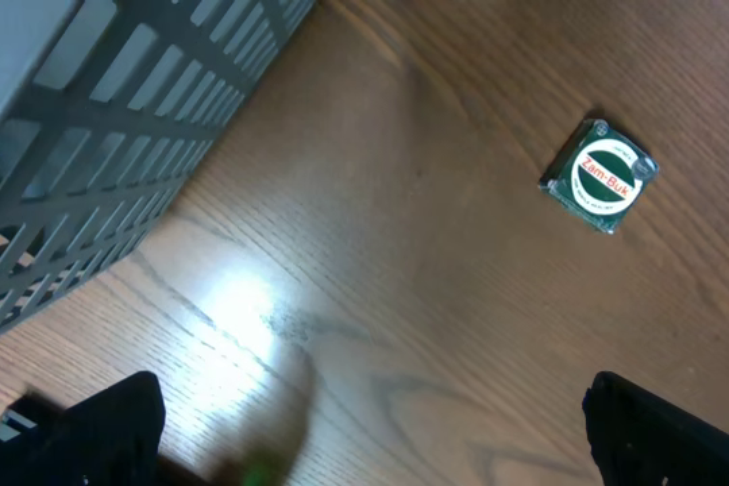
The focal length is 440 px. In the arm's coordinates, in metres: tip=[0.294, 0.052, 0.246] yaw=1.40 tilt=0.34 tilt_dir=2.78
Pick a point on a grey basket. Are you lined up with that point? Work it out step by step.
Grey basket: pixel (68, 170)
Spot straight below the gripper: (347, 246)
Offset right in the image ≈ -0.099 m
Offset up in the image ≈ 0.050 m
Image right, in the arm's axes = (cos(yaw), sin(yaw)) = (cos(1.40), sin(1.40)) = (0.170, 0.985)
Image up, in the arm's axes = (-sin(yaw), cos(yaw)) = (-0.985, 0.170)
Move = offset right · image right + offset up · image up = -0.099 · (0.170, 0.985) + 0.050 · (-0.985, 0.170) = (-0.066, -0.089) m
Target = tip + move = (0.294, 0.052) + (-0.066, -0.089) = (0.228, -0.037) m
Length of the move = √((-0.066)² + (-0.089)²) = 0.111 m
Lined up (within 0.02 m)? 0.111 ≥ 0.02, so no
